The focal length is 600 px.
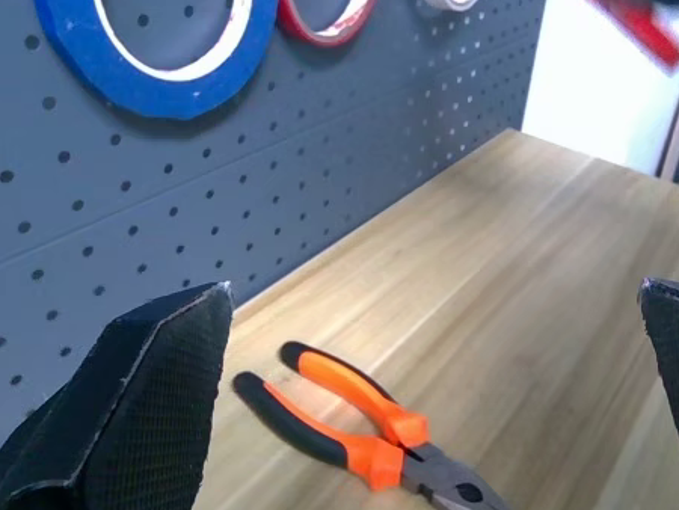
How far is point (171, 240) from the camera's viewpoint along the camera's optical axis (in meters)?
0.328

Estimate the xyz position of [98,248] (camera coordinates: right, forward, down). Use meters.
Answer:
(-0.116, 0.294, -0.004)

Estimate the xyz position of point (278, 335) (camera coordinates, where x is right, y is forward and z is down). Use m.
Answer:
(-0.037, 0.370, 0.050)

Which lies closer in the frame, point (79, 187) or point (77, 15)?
point (77, 15)

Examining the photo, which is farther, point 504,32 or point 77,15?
point 504,32

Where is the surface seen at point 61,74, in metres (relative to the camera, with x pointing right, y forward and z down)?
(-0.113, 0.246, -0.074)

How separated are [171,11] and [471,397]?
25.0 cm

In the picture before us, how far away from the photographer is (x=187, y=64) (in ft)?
0.943

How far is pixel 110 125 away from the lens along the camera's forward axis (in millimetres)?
272

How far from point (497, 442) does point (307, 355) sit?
0.113 meters

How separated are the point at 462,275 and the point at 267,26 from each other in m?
0.215

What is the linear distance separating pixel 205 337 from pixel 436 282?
0.330m

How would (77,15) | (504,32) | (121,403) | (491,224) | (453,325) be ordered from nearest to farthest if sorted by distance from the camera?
(121,403) → (77,15) → (453,325) → (491,224) → (504,32)

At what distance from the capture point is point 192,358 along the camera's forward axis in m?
0.087

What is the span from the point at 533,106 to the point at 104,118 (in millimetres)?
571

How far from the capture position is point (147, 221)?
310 mm

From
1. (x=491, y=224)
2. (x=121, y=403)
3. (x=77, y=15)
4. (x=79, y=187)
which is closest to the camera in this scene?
(x=121, y=403)

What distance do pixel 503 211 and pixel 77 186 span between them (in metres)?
0.334

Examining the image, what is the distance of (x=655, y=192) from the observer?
0.532 m

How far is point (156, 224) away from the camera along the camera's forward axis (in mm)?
315

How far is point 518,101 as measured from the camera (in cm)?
61.9

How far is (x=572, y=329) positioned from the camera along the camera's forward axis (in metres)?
0.375

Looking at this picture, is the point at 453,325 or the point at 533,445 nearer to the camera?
the point at 533,445
